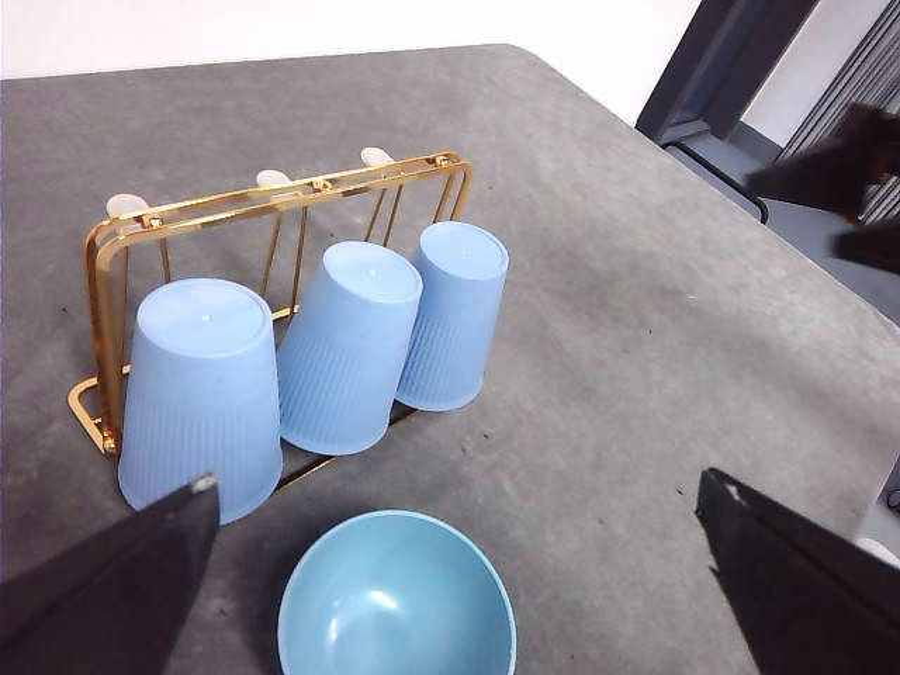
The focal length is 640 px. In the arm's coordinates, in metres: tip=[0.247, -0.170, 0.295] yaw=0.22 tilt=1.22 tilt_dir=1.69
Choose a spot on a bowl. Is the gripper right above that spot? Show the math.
Bowl: at (391, 594)
Where the gripper would land: below the image
Offset right in the image ≈ 0.026 m
Offset up in the image ≈ 0.107 m
Image right, in the arm's axes = (cos(yaw), sin(yaw)) = (cos(0.22), sin(0.22)) = (0.976, 0.218)
Image up, in the arm's axes = (-sin(yaw), cos(yaw)) = (-0.218, 0.976)
Move = offset right · image right + offset up · image up = 0.026 · (0.976, 0.218) + 0.107 · (-0.218, 0.976) = (0.002, 0.110) m
Goal = tip + move = (0.247, -0.170) + (0.002, 0.110) = (0.249, -0.060) m
Distance to move = √(0.002² + 0.110²) = 0.110 m
Lined up (within 0.02 m)? 0.110 ≥ 0.02, so no
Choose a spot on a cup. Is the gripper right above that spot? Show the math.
Cup: at (201, 397)
Where the gripper would land: below the image
Offset right in the image ≈ -0.084 m
Offset up in the image ≈ 0.126 m
Image right, in the arm's axes = (cos(yaw), sin(yaw)) = (cos(0.22), sin(0.22)) = (0.976, 0.218)
Image up, in the arm's axes = (-sin(yaw), cos(yaw)) = (-0.218, 0.976)
Move = offset right · image right + offset up · image up = -0.084 · (0.976, 0.218) + 0.126 · (-0.218, 0.976) = (-0.109, 0.105) m
Goal = tip + move = (0.247, -0.170) + (-0.109, 0.105) = (0.138, -0.065) m
Distance to move = √((-0.109)² + 0.105²) = 0.151 m
Lined up (within 0.02 m)? 0.151 ≥ 0.02, so no
